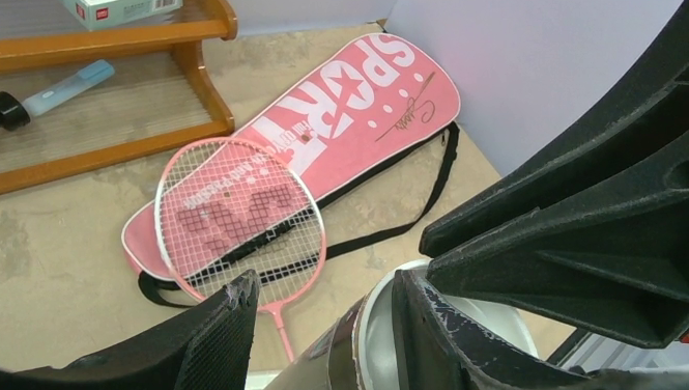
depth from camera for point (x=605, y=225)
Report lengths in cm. Approximately 12.8 cm
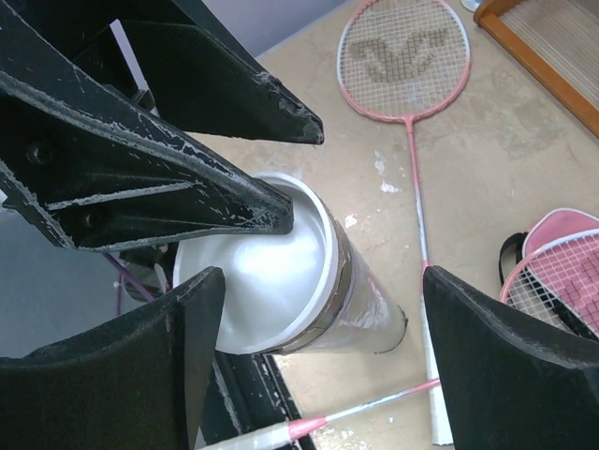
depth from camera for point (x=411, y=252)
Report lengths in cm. Approximately 52.0 cm
